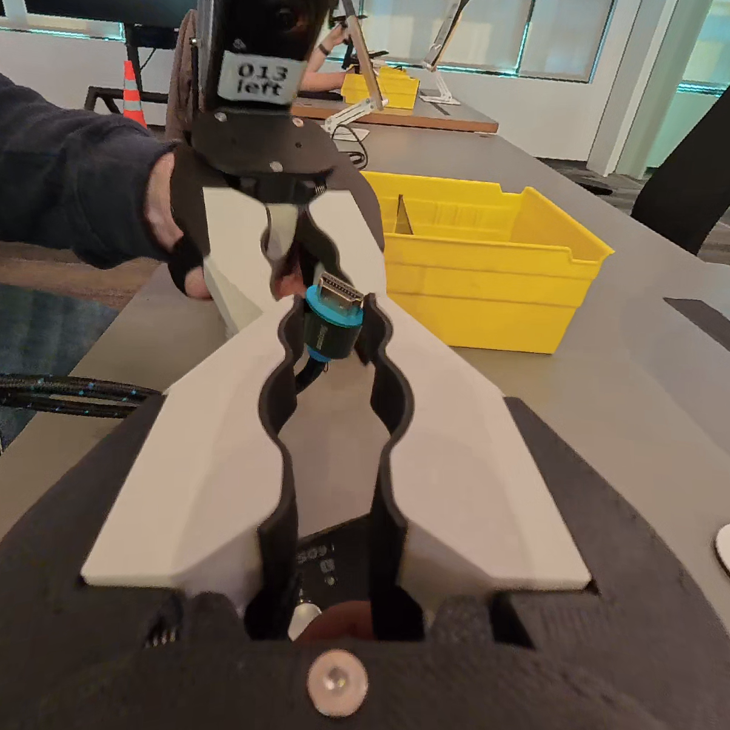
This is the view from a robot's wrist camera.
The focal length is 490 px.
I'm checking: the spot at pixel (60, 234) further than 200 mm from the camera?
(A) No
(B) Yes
(B)
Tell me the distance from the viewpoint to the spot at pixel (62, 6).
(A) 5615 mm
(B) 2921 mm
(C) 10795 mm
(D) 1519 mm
(B)
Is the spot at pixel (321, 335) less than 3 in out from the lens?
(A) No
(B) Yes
(A)
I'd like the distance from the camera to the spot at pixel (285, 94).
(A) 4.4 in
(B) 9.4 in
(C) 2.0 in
(B)
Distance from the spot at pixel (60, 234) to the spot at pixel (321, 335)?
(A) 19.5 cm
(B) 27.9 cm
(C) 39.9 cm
(B)
